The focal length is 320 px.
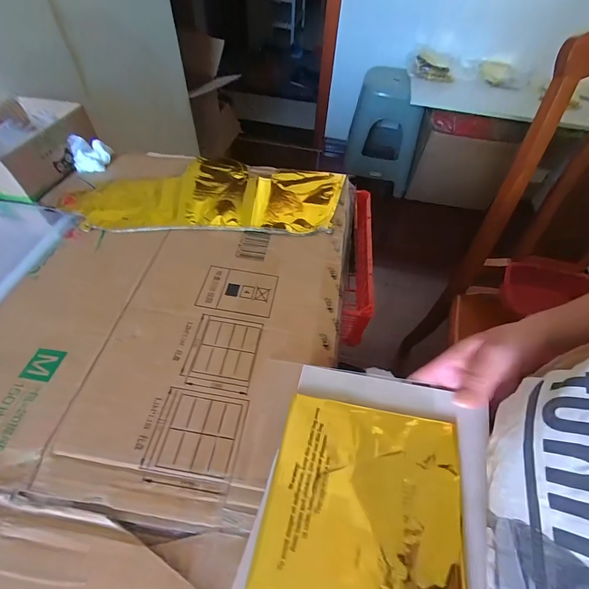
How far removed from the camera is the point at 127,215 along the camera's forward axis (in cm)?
46.6

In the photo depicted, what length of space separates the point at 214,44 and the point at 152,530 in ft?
5.291

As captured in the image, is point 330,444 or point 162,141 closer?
point 330,444

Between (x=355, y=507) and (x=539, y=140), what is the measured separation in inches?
32.24

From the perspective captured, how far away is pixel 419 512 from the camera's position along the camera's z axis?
227 millimetres

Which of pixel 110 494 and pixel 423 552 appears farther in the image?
pixel 110 494

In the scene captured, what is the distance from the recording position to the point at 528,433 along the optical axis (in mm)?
188

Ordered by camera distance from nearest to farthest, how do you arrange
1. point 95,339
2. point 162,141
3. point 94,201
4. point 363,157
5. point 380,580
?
point 380,580 < point 95,339 < point 94,201 < point 162,141 < point 363,157

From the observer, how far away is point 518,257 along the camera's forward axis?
842 millimetres

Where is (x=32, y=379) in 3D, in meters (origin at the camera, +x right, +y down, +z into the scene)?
(-0.262, 0.085, 0.320)

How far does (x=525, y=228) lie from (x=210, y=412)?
33.90 inches

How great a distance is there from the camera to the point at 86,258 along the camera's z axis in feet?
1.373

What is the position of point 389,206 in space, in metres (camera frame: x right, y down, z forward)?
(0.462, -0.429, 1.559)

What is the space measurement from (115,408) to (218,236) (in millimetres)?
250

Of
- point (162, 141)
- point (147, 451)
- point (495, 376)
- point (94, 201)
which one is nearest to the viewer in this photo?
point (495, 376)

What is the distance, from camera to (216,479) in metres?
0.276

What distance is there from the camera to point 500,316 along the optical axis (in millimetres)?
944

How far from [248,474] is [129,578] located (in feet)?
0.347

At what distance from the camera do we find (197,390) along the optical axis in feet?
1.054

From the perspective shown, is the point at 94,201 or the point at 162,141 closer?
the point at 94,201

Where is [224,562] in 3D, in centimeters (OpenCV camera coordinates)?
(-5.3, 20.4, 24.4)

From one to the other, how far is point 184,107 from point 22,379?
47.79 inches

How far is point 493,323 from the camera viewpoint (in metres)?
0.971
